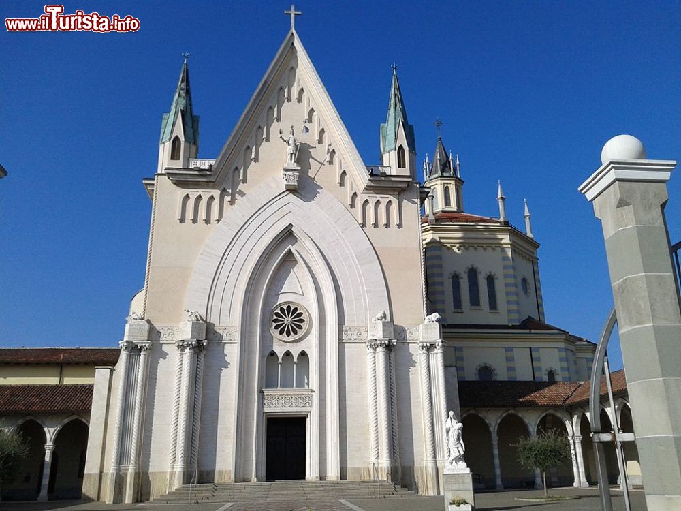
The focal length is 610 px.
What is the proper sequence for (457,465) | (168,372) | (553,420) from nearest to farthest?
(457,465) → (168,372) → (553,420)

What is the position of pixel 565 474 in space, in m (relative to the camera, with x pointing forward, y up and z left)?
(31.27, -11.28, -11.59)

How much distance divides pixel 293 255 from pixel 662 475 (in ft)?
70.7

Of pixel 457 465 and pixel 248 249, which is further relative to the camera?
pixel 248 249

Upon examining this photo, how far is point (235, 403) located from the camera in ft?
79.8

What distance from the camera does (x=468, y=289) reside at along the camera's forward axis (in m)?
37.6

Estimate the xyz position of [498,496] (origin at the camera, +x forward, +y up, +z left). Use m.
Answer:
(24.31, -9.64, -6.31)

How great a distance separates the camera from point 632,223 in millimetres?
7109

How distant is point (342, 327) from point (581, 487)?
544 inches

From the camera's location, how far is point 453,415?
66.0 ft

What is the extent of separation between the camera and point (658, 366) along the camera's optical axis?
21.8 ft

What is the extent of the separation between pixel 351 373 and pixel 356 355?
2.43 feet

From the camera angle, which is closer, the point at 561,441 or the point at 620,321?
the point at 620,321

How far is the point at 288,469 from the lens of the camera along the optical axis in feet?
81.1

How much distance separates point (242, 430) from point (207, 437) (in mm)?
1394

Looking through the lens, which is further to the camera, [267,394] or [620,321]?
[267,394]

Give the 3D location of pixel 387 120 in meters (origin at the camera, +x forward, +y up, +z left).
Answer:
(30.56, 6.81, -2.38)

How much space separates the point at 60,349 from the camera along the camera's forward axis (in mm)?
34156

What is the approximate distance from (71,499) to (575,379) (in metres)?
28.0

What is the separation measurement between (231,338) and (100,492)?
7.47 meters

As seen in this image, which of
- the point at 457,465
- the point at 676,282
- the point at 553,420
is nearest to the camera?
the point at 676,282

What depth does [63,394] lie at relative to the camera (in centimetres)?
2806

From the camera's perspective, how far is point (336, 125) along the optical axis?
28734 mm
